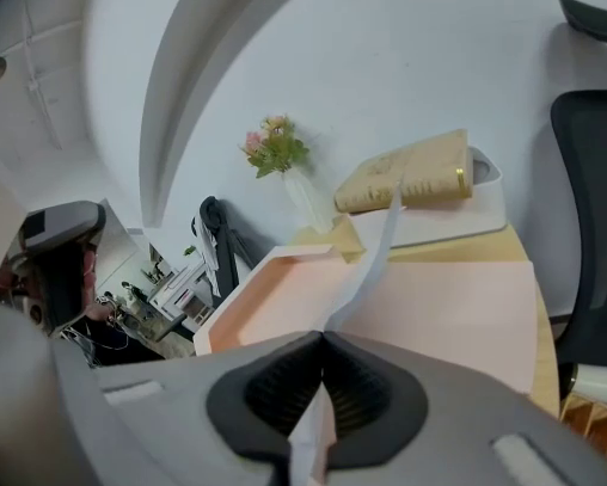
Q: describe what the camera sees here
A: A gripper holds a thin white strip over a light wood table with pale pink sheet-like surfaces, a tan book on a white container and a white vase of flowers, with a cluttered room off to the left.
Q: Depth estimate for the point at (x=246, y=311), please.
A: 41.9 cm
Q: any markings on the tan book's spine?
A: Yes, the spine has dark printed lettering and a shiny gold-coloured band near one end.
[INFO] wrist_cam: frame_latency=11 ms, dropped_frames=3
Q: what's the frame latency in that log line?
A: 11 ms
